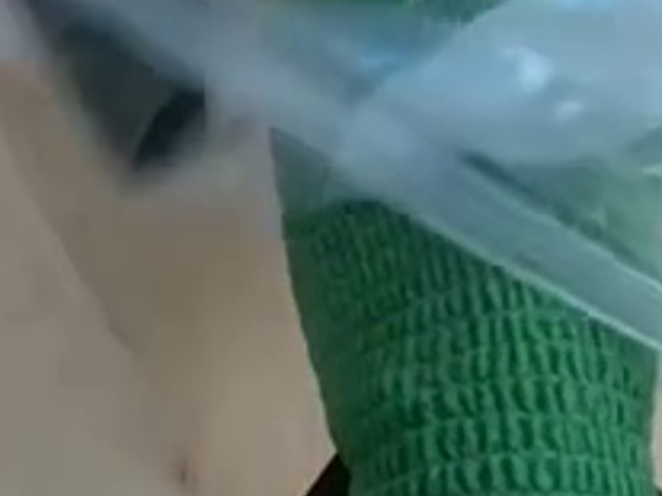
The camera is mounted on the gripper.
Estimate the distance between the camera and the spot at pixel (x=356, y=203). 8.7 centimetres
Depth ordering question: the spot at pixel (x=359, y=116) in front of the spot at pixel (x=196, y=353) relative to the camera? yes
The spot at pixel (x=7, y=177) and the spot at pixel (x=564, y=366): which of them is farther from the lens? the spot at pixel (x=7, y=177)
